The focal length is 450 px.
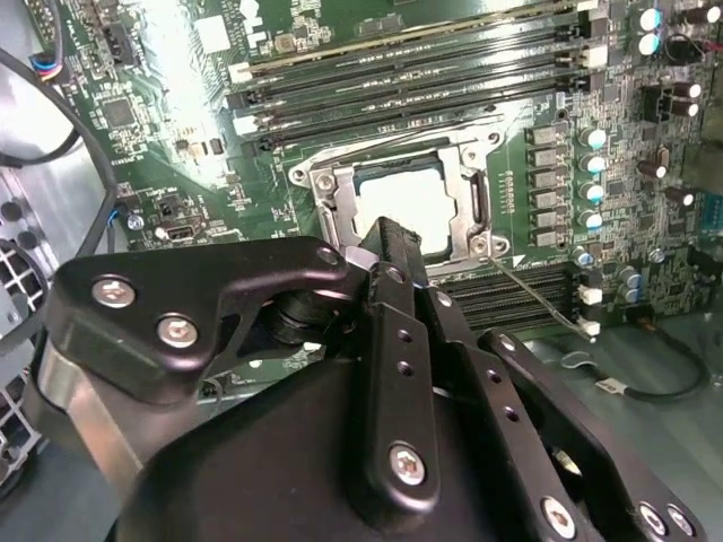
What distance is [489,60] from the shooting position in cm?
19.7

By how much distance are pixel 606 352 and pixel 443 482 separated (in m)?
0.213

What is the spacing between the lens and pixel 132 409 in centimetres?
6.6

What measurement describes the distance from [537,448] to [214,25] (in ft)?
0.662

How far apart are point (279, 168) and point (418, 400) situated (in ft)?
0.548

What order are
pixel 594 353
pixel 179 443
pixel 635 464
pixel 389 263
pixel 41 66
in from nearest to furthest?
1. pixel 179 443
2. pixel 635 464
3. pixel 389 263
4. pixel 41 66
5. pixel 594 353

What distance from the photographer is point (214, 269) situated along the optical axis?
0.087m

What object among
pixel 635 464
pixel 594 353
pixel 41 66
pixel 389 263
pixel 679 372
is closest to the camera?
pixel 635 464

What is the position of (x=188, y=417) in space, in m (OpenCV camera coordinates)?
(-0.027, 0.023, 0.069)

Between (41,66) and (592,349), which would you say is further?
(592,349)

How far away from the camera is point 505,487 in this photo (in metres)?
0.069

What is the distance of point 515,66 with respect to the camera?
0.648 feet

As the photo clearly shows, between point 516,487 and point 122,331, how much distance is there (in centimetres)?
6.3

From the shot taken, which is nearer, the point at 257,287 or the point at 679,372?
the point at 257,287

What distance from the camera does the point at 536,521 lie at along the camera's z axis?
0.063 meters

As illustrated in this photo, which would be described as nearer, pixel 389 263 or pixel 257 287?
pixel 257 287

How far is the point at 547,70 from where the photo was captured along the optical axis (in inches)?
7.79

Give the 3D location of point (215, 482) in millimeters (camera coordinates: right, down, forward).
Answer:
(-18, 27, 55)

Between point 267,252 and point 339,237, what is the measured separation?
128 millimetres

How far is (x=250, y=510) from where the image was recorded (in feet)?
0.179

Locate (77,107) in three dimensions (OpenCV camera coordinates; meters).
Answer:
(-0.132, -0.075, 0.206)

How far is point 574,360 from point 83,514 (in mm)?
277

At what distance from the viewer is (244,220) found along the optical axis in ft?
0.757
